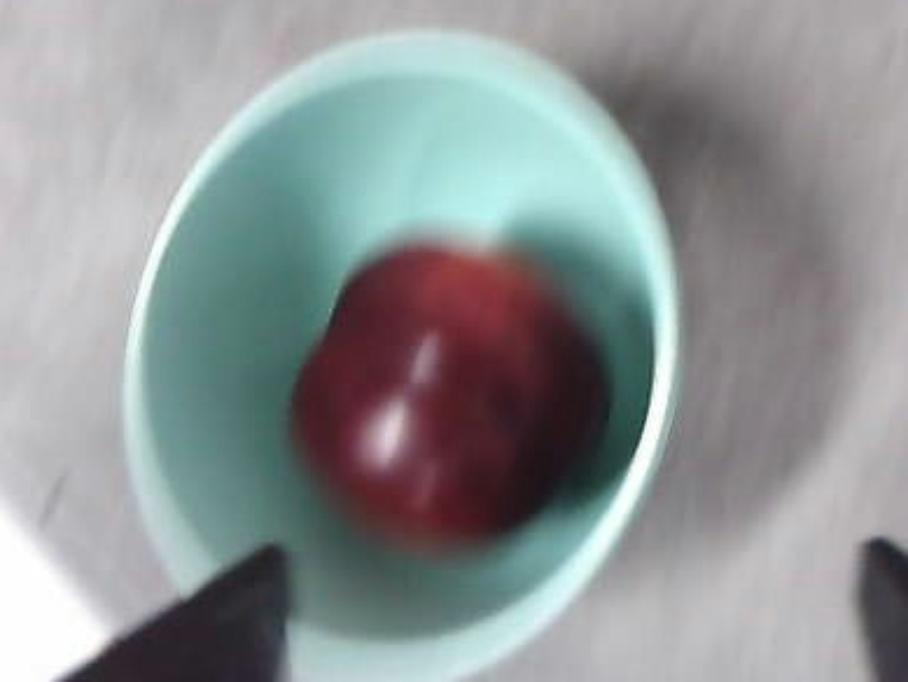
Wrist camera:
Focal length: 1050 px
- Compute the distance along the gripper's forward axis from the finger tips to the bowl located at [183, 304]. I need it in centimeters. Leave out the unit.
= 10.7
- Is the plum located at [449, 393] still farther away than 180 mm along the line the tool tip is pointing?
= no
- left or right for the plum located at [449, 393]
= left
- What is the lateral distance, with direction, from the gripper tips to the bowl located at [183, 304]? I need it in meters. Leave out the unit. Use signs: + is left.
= 0.084
